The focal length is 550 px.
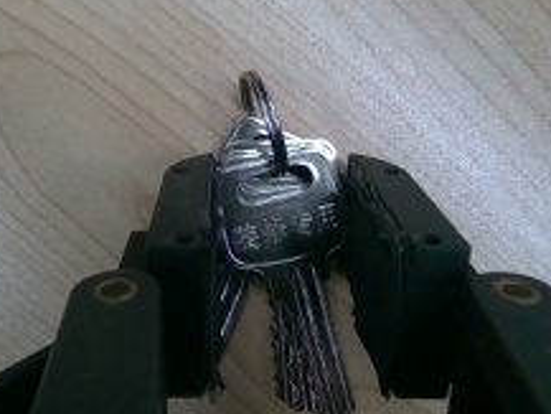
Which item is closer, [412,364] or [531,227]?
[412,364]

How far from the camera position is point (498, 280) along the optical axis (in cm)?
7.3

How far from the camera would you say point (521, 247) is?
115 mm

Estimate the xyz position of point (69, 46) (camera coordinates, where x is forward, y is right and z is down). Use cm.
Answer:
(10.7, -4.2, -3.3)

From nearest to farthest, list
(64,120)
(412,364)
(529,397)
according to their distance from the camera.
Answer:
1. (529,397)
2. (412,364)
3. (64,120)

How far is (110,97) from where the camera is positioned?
0.108 m

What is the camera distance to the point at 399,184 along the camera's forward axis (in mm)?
86

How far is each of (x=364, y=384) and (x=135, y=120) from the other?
69mm

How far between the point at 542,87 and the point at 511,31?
1.3 cm

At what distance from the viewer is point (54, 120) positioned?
10.8 centimetres

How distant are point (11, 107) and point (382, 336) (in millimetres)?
83

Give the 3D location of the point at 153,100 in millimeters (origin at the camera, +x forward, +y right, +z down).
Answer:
(109, -25, -22)

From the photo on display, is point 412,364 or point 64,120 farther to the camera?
point 64,120

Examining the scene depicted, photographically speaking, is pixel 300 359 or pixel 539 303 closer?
pixel 539 303

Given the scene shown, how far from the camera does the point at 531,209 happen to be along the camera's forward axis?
115 mm

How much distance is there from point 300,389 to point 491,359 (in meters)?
0.050

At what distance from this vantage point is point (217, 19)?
109mm

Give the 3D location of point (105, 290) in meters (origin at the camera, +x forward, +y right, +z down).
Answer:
(0.069, -0.022, 0.010)

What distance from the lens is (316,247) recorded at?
9.2 centimetres

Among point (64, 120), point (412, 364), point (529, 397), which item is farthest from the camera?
point (64, 120)

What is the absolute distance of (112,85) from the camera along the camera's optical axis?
0.355 feet

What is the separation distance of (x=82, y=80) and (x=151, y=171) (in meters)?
0.023

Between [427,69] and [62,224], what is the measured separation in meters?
0.080
